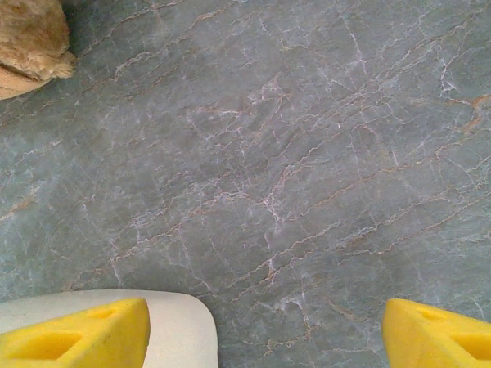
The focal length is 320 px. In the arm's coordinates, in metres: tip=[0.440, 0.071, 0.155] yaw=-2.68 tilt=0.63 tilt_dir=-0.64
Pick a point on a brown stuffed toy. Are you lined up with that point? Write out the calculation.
Brown stuffed toy: pixel (35, 56)
Spot straight below the gripper: (327, 262)
Offset right in the image: about -0.228 m
Offset up in the image: about 0.162 m
Image right, in the arm's axes = (cos(yaw), sin(yaw)) = (cos(-2.68), sin(-2.68)) = (-0.895, -0.445)
Image up, in the arm's axes = (-sin(yaw), cos(yaw)) = (0.445, -0.895)
Move = offset right * image right + offset up * image up = -0.228 * (-0.895, -0.445) + 0.162 * (0.445, -0.895) = (0.276, -0.044) m
Target = tip + move = (0.440, 0.071) + (0.276, -0.044) = (0.716, 0.027) m
Length of the move = sqrt(0.276^2 + (-0.044)^2) = 0.279 m
Lined up (within 0.02 m)? 0.279 >= 0.02, so no
